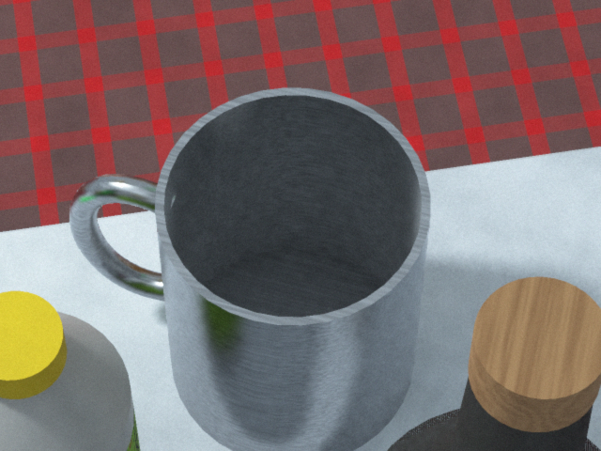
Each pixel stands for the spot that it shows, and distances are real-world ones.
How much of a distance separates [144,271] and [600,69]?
1178mm

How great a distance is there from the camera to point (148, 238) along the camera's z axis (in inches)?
32.62

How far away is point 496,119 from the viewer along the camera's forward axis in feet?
6.17

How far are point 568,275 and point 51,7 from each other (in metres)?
1.19

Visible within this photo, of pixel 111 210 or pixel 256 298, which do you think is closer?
pixel 256 298

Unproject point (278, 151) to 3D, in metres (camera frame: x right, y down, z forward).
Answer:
(-0.008, -0.026, 0.761)

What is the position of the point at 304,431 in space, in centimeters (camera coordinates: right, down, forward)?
(0.1, 7.2, 75.7)

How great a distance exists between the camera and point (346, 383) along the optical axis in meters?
0.73

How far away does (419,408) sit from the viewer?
0.79 m

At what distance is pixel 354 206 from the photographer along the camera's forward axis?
78.1 cm

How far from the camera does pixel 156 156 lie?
1.86 meters

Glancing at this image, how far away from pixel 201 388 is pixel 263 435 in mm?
28

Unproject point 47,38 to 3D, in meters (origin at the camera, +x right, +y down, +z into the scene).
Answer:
(-0.226, -0.167, 1.924)

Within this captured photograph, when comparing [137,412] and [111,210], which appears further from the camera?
[111,210]

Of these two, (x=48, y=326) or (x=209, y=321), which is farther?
(x=209, y=321)

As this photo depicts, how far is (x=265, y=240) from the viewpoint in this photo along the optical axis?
813 millimetres

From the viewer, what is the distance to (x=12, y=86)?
6.224ft

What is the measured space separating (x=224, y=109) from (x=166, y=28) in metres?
1.21

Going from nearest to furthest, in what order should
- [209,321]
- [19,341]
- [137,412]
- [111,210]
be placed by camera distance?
[19,341]
[209,321]
[137,412]
[111,210]

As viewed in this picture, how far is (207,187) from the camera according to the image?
758 millimetres

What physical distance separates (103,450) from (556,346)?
0.777 feet

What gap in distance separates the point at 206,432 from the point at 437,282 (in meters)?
0.11

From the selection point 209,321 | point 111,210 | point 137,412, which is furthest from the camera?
point 111,210
